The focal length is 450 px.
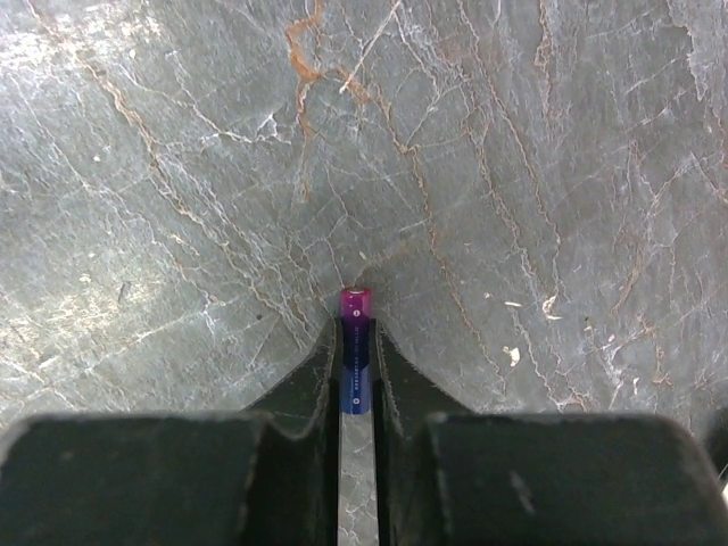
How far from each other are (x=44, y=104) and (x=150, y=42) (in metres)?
0.03

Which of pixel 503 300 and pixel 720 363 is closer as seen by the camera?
pixel 503 300

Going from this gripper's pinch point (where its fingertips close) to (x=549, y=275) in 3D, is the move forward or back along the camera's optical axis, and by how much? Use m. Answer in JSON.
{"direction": "forward", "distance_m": 0.028}

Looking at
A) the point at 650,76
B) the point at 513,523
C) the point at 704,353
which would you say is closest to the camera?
the point at 513,523

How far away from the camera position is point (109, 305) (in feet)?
0.42

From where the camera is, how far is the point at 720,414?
0.782ft

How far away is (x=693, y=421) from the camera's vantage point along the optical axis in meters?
0.23

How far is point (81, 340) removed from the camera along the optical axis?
0.424 ft

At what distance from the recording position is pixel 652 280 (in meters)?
0.20

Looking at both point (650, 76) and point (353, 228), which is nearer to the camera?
point (353, 228)

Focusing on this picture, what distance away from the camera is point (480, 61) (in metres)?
0.15

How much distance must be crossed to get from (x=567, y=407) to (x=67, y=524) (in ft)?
0.68

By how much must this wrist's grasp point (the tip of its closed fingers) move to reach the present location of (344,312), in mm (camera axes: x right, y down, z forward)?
(-4, -5, 0)

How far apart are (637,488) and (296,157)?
0.402 ft

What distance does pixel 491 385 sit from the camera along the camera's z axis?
0.18 m

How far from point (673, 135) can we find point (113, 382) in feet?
0.74

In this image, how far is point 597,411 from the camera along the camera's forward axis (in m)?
0.21

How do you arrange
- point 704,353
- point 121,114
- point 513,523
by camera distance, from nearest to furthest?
point 513,523
point 121,114
point 704,353

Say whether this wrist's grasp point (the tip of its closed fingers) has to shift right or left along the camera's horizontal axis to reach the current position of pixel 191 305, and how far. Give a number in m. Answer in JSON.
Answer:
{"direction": "left", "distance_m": 0.050}

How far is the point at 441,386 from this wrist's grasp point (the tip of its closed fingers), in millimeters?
49

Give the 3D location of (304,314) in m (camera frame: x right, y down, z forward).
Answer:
(-0.019, 0.014, 0.149)

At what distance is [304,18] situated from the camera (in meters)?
0.13

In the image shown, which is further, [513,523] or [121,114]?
[121,114]

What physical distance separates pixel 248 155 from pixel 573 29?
0.12m

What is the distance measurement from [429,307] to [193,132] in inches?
3.83

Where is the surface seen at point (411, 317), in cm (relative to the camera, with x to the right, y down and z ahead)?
(1.8, 1.6, 16.2)

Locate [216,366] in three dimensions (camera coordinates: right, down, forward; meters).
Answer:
(-0.047, 0.030, 0.144)
